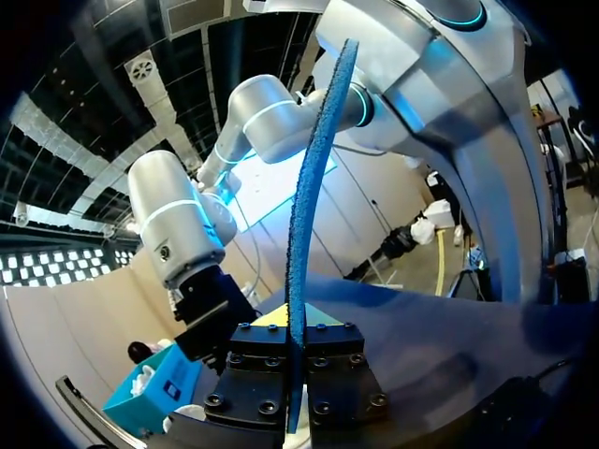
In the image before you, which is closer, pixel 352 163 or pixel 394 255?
pixel 394 255

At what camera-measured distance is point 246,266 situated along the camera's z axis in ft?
7.212

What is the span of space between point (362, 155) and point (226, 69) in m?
3.561

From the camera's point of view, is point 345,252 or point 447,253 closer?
point 447,253

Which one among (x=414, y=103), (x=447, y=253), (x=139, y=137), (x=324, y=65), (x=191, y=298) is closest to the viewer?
(x=191, y=298)

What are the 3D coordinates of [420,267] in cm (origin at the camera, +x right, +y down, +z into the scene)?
(116.4, 36.9, 159.2)

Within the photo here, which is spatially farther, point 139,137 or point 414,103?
point 139,137

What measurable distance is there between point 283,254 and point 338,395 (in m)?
2.145

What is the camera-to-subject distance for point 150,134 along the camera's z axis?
131.86 inches

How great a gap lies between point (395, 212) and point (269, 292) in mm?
1876

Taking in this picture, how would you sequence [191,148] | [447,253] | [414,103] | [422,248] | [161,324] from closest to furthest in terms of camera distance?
[414,103], [447,253], [422,248], [161,324], [191,148]

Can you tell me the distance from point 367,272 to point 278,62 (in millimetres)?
4985

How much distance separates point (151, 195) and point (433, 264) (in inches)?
76.88

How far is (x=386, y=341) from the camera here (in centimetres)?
28.3

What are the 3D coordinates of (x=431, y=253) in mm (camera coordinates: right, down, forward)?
(1343, 250, 1645)

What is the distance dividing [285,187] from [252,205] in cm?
34.0

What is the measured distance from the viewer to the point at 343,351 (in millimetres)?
71

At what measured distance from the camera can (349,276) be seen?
89.73 inches

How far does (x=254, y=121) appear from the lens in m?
0.322

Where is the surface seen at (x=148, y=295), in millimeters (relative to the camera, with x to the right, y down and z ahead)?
(-2090, 925, 2072)

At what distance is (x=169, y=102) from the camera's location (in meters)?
3.016

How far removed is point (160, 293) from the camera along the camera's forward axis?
209.0cm

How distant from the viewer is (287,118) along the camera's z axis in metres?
0.317
